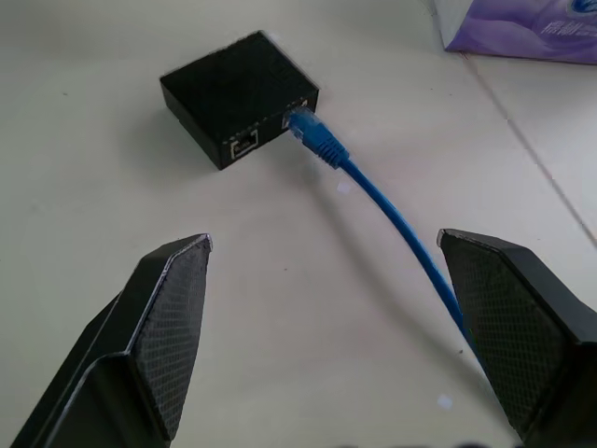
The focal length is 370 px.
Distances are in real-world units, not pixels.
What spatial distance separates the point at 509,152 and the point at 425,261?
0.285ft

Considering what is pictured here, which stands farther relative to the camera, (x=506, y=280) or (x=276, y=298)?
(x=276, y=298)

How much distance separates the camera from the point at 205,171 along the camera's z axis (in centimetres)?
16.9

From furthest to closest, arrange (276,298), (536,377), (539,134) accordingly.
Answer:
1. (539,134)
2. (276,298)
3. (536,377)

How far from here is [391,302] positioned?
0.499 feet

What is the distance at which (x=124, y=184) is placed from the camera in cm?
16.1

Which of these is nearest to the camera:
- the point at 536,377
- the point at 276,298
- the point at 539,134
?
the point at 536,377

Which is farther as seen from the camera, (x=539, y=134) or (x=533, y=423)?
(x=539, y=134)

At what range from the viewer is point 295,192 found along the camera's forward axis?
6.67 inches

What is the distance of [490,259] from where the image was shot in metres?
0.078

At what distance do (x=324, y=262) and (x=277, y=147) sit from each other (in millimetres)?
61

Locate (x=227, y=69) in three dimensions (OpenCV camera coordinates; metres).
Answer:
(-0.031, -0.072, 0.170)

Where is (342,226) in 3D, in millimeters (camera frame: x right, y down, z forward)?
(22, 1, 164)

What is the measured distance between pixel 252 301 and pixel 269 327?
12mm

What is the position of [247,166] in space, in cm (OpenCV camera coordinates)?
(-2.1, -2.7, 17.2)

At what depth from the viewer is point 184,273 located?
0.261 feet

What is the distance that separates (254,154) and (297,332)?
84 mm

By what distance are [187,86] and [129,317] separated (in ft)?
0.425

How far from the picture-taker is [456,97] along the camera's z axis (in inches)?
7.93

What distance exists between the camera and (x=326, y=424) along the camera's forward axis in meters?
0.129

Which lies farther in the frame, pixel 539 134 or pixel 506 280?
pixel 539 134

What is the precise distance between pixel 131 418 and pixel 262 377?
0.246 ft

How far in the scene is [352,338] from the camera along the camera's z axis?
0.474ft
